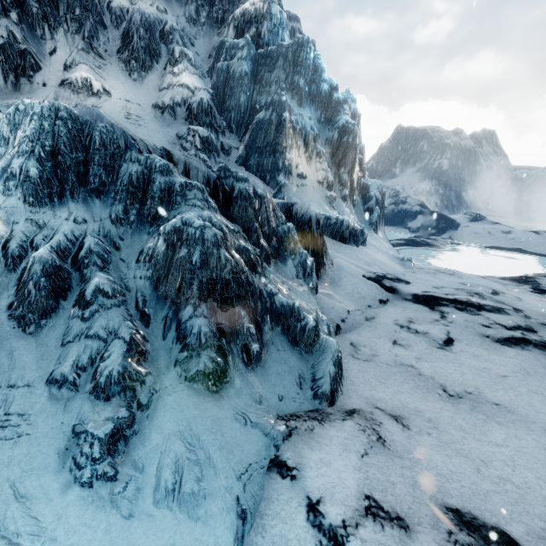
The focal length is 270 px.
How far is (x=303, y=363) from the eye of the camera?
5.51 m

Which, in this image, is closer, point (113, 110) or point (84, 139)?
point (84, 139)

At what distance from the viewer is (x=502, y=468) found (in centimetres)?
423

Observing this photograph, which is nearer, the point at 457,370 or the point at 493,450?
the point at 493,450

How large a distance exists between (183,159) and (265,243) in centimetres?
308

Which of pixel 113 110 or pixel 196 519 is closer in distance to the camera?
pixel 196 519

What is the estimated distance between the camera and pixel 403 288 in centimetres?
1167

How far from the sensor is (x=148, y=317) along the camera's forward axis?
452cm

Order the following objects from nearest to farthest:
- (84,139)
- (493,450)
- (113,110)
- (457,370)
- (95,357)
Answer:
(95,357)
(493,450)
(84,139)
(457,370)
(113,110)

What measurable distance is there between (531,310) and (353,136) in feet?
49.1

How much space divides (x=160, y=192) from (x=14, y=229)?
8.03 feet

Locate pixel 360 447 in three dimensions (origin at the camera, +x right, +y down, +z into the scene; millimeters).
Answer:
(1339, 2671, 4180)

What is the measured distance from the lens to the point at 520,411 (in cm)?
546

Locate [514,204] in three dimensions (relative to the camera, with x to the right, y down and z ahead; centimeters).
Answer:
(7007, -1997, 7938)

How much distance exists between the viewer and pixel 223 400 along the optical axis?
430cm

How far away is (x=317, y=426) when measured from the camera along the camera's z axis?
4.43m

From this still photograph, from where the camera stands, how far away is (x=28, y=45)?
14477 millimetres

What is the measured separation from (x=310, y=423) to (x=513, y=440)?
3.64 m

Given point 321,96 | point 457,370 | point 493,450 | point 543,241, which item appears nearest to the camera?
point 493,450

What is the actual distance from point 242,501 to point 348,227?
14.0 m

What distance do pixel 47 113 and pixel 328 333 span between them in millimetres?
7498

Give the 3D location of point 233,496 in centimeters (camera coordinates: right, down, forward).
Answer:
(-48, 269, 329)

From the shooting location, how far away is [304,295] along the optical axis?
768cm
